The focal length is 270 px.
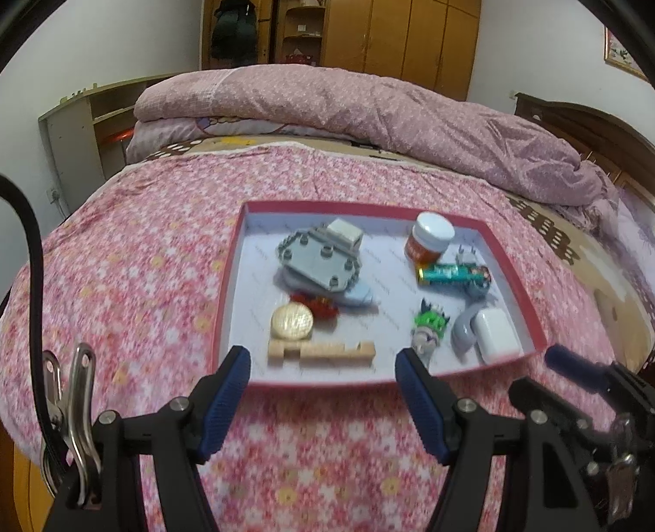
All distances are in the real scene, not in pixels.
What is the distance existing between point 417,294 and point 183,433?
0.216 meters

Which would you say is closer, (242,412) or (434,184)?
(242,412)

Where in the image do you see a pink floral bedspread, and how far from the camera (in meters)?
(136, 255), 0.215 meters

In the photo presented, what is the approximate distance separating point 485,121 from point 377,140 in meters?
0.357

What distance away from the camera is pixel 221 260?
0.229m

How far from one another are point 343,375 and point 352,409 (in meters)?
0.026

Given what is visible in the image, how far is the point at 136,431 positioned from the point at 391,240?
269 millimetres

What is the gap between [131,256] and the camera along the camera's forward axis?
0.705 feet

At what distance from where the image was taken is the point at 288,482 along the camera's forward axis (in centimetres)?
12.5

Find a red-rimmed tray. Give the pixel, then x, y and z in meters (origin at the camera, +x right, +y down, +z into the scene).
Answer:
[228, 289], at (-0.075, 0.017, 0.192)

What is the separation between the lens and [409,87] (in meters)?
0.674

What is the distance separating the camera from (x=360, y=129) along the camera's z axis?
2.039 ft

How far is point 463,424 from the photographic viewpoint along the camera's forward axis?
0.063 metres

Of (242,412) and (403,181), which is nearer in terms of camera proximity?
(242,412)

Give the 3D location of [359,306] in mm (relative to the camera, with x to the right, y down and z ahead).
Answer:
(26, 33, 216)

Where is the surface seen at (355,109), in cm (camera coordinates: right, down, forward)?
(7.4, -40.5, 60.0)

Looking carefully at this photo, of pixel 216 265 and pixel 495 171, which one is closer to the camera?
pixel 216 265

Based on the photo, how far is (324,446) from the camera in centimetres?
14.3

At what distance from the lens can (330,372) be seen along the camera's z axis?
17.7 centimetres
